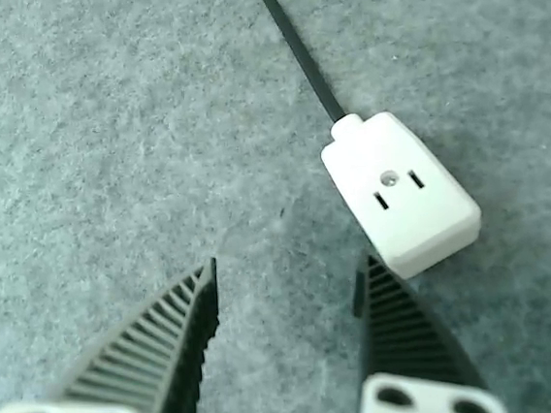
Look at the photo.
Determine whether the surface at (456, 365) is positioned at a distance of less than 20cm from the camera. Yes.
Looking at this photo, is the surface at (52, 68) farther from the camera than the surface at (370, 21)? Yes.
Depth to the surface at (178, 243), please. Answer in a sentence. The surface at (178, 243) lies at roughly 17.8cm from the camera.
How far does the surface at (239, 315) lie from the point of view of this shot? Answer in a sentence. The surface at (239, 315) has a depth from the camera of 16.2cm.
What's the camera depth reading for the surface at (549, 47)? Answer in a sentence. In camera coordinates, the surface at (549, 47) has a depth of 14.9cm.
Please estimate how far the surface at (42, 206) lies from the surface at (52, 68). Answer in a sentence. The direct distance between the surface at (42, 206) and the surface at (52, 68) works out to 7.8cm.
